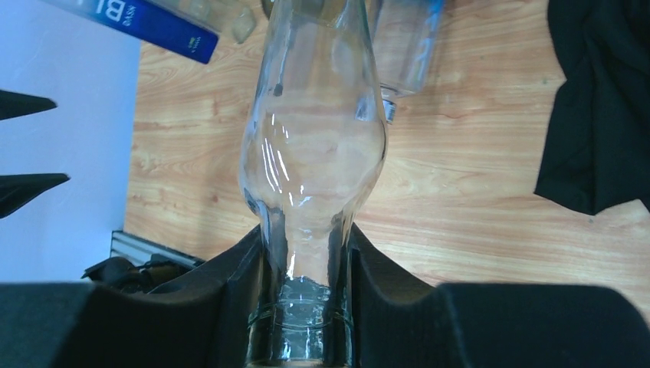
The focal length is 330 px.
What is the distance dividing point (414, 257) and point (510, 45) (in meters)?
0.247

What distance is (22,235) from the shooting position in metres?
0.689

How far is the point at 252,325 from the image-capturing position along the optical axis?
10.2cm

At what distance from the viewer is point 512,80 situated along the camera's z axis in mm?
331

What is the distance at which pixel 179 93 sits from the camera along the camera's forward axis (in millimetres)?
683

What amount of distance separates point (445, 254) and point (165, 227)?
1.881 feet

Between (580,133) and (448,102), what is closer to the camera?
(580,133)

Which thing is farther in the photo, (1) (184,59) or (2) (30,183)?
(1) (184,59)

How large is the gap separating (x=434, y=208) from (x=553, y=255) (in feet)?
0.385

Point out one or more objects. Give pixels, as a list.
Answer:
- clear glass wine bottle (314, 146)

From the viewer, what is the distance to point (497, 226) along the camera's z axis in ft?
1.090

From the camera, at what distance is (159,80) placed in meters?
0.735

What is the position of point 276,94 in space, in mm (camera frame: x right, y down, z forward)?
(-16, -30, 114)

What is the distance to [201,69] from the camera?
2.105 feet

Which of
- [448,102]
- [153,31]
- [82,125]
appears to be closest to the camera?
[448,102]

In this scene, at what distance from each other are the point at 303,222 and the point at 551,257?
0.978 feet

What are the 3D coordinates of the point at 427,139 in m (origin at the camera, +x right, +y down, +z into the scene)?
(0.121, -0.048, 0.378)

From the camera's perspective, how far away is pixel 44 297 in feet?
0.109
